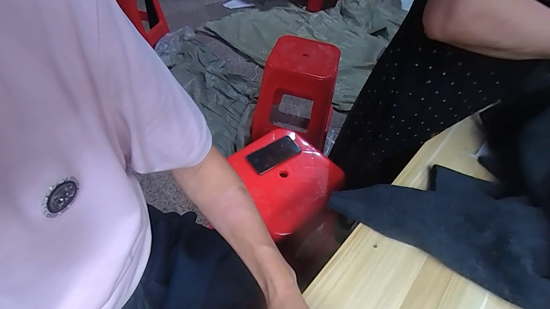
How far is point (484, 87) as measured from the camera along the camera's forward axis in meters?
0.47

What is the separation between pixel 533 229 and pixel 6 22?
24.96 inches

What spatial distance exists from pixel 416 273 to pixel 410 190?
13.9cm

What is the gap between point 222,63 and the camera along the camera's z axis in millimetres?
1816

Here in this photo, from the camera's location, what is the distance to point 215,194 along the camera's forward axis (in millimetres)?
365

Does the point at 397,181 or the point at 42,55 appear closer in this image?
the point at 42,55

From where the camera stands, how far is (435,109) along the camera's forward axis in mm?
502

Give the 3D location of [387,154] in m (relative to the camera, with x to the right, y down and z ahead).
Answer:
(0.265, 0.001, 0.608)

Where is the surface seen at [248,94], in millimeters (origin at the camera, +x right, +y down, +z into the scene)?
(-161, -368, 1594)

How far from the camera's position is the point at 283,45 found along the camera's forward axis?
1195 mm

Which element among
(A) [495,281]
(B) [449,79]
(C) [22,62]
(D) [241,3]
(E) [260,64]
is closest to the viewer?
(C) [22,62]

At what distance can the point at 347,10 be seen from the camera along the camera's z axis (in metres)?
2.51

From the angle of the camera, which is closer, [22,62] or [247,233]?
[22,62]

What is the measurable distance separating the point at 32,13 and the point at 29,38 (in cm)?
1.6

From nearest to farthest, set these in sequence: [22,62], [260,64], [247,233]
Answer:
[22,62] → [247,233] → [260,64]

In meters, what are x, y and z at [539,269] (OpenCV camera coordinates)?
(0.389, 0.169, 0.380)

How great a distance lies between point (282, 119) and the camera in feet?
5.09

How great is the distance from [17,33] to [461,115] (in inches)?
25.41

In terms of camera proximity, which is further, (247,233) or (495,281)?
(495,281)

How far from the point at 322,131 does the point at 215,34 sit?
4.267 feet

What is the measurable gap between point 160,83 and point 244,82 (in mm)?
1456

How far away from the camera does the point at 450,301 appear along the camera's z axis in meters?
0.37

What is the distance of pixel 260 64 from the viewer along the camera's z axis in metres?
1.87
